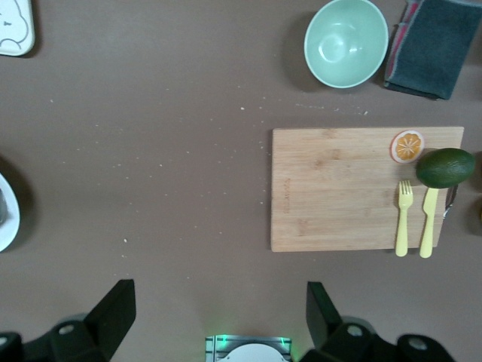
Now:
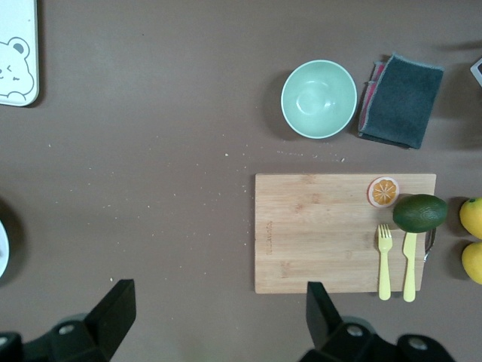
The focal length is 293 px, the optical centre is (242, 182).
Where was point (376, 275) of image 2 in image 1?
[394, 232]
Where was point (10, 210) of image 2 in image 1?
[15, 171]
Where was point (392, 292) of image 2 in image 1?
[409, 248]
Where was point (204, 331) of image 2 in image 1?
[220, 289]
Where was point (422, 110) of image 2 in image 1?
[456, 55]
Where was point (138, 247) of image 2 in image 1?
[152, 207]
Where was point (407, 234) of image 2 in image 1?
[429, 190]
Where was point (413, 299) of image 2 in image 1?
[429, 255]
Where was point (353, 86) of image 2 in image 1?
[384, 27]
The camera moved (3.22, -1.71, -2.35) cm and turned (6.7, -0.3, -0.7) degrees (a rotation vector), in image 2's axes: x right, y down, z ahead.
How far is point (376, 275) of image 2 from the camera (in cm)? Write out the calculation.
In image 1: (394, 232)
Lens distortion: small
Without the rotation = (394, 232) rotated by (-6.7, 0.3, 0.7) degrees = (399, 270)
Shift in x = 399 - 376 = 23 px
Pixels from centre = 399 - 242 = 157 px
Depth = (focal length · move right - pixels from centre · move ahead) / shift = (293 · 3.22 - 157 · (-2.35)) / 23 = (943.46 - (-368.95)) / 23 = 1312.41 / 23 = 57.1 cm
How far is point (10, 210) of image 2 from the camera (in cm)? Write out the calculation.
In image 1: (15, 171)
Lens distortion: small
Without the rotation = (15, 171) rotated by (-6.7, 0.3, 0.7) degrees = (17, 203)
Shift in x = 17 - 10 = 7 px, too small to triangulate
Estimated depth ≈ 54.8 cm
